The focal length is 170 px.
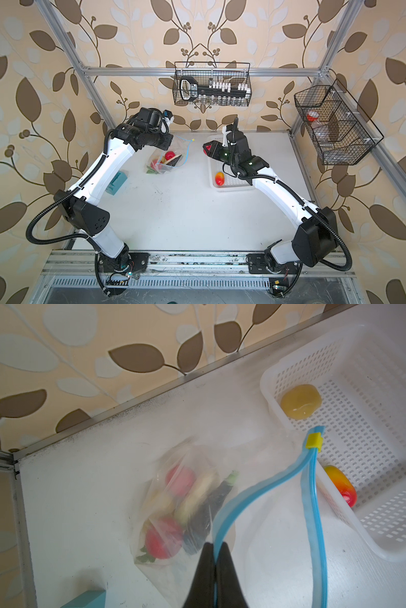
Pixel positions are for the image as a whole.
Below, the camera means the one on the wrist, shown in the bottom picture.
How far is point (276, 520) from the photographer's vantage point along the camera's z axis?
0.346 metres

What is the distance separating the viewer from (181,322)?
1.164 ft

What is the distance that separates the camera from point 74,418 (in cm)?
46.8

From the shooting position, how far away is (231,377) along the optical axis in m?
0.440

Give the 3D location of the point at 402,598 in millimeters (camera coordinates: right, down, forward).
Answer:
(368, 246, 282)

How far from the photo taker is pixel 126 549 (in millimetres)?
376

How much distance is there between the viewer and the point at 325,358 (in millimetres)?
347

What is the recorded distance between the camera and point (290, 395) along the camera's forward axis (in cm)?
34.7

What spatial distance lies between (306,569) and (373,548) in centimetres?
13.3

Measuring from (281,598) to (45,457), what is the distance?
616mm

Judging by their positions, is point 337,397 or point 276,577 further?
point 337,397

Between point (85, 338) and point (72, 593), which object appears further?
point (72, 593)

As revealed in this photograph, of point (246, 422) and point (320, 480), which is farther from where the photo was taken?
point (246, 422)

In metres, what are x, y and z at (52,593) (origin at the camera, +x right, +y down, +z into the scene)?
(-0.308, 0.266, 0.377)

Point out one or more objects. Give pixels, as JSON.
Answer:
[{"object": "red tomato", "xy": [161, 538]}, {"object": "dark eggplant", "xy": [210, 504]}, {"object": "blue zipper", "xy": [250, 493]}]

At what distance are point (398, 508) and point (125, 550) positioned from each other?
54.0 centimetres

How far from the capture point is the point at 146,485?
403 millimetres

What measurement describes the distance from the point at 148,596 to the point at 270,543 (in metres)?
0.264
